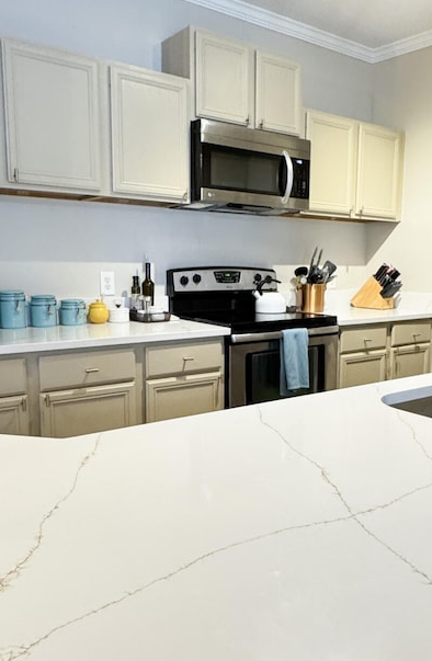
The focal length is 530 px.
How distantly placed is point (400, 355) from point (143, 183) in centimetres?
189

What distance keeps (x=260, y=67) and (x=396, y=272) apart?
159 centimetres

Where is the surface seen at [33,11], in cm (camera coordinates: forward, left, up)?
(241, 86, 151)

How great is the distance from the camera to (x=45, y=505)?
0.75 meters

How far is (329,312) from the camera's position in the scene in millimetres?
3417

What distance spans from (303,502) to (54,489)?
341 millimetres

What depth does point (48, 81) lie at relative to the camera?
224 centimetres

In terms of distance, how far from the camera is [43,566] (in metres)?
0.62

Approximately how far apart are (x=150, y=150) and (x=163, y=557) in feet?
7.30

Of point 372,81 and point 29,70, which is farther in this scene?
point 372,81

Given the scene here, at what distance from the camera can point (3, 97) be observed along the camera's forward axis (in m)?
2.17

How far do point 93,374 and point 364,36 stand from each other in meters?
2.82

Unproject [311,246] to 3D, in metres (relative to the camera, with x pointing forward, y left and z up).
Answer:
(3.59, -0.66, 0.59)

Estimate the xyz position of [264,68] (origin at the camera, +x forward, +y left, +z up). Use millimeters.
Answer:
(2762, -266, 1445)

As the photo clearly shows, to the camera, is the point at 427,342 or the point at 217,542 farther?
the point at 427,342

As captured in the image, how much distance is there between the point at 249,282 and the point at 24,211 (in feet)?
4.38

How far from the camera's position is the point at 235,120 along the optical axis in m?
2.73

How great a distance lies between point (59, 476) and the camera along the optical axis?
2.72 feet

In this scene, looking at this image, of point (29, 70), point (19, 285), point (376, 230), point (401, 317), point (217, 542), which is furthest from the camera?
point (376, 230)

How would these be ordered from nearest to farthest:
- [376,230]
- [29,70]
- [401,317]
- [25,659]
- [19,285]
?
[25,659]
[29,70]
[19,285]
[401,317]
[376,230]

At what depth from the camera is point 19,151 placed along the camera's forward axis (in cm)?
224

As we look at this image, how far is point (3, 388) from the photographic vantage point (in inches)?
81.9

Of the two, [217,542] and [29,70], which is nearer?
[217,542]
